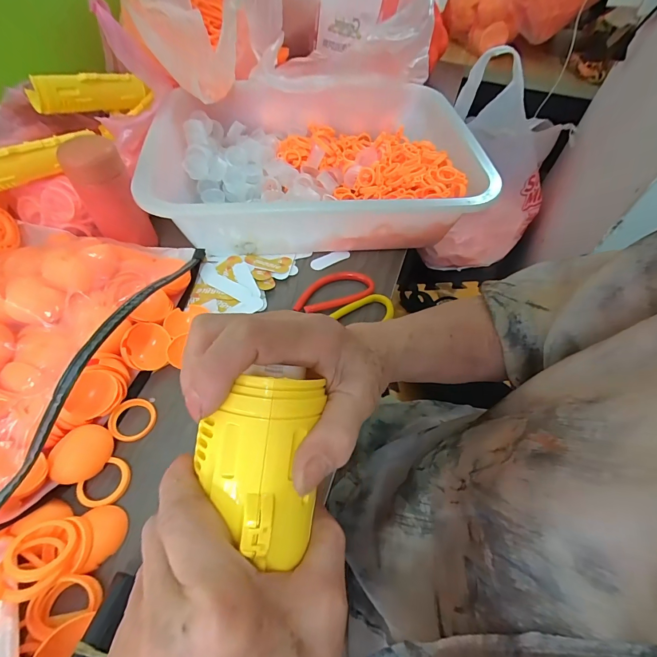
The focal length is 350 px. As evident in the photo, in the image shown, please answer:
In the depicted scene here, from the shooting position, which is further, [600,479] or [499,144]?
[499,144]

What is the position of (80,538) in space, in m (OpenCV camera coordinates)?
(-0.163, 0.138, 0.228)

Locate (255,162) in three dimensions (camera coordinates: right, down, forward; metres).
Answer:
(-0.099, -0.226, 0.473)

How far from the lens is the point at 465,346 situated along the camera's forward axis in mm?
270

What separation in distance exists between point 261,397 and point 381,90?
0.50 meters

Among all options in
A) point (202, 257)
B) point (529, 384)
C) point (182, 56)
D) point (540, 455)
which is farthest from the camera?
point (182, 56)

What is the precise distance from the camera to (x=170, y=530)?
126mm

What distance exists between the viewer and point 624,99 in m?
0.67

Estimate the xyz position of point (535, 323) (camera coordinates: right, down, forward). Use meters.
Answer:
(0.162, -0.004, 0.272)

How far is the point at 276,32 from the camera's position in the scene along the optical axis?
472 mm

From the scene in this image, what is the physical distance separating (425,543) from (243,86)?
0.59 meters

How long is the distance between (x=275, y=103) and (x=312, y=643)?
580mm

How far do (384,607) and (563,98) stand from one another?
985 mm

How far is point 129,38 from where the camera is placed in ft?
1.46

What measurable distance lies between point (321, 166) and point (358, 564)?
0.46 metres

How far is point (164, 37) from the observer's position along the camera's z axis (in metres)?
0.45

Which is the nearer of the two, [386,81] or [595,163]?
[386,81]

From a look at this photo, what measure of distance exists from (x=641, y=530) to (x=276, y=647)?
147 millimetres

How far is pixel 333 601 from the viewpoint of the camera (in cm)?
13.8

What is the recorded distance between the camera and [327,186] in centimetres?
46.1

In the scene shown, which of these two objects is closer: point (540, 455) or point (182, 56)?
point (540, 455)

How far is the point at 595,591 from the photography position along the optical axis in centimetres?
14.4

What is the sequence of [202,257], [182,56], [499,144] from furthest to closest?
[499,144] > [182,56] > [202,257]
